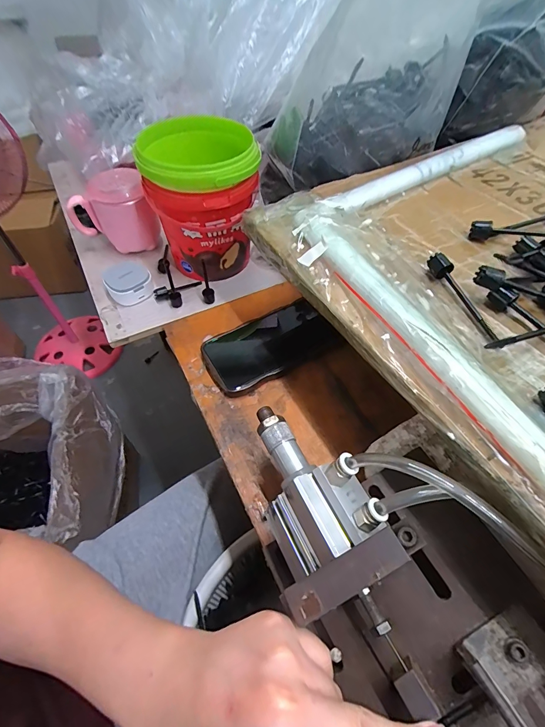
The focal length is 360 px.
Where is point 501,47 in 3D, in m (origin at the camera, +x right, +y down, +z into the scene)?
(0.249, -0.342, 0.386)

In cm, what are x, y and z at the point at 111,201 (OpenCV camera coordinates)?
(-20.0, -20.1, 44.3)

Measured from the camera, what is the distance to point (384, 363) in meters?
0.240

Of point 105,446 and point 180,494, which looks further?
point 105,446

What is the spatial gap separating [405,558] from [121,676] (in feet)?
0.550

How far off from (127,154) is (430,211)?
1.325 ft

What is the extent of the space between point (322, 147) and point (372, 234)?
14.5 cm

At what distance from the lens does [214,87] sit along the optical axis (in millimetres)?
454

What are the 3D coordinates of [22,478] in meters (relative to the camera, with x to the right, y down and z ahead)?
(-0.619, 0.284, 0.883)

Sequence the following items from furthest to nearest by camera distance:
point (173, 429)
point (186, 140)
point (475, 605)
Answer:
1. point (173, 429)
2. point (186, 140)
3. point (475, 605)

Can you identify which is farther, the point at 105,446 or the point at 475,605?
the point at 105,446

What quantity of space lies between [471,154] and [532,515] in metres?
0.370

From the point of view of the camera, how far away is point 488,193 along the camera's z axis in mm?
355

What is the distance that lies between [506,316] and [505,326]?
0.035 feet

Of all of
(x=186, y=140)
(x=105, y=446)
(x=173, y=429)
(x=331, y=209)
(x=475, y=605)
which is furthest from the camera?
(x=173, y=429)

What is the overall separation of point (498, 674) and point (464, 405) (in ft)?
0.521

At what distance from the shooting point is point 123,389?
4.070 feet

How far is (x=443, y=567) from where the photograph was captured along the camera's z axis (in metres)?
0.244

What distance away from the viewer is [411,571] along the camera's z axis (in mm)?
247

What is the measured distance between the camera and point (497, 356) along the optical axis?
0.239m

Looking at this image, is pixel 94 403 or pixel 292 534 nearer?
pixel 292 534

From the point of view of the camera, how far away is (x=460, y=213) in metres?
0.335

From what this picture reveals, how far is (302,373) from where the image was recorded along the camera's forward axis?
0.395 metres
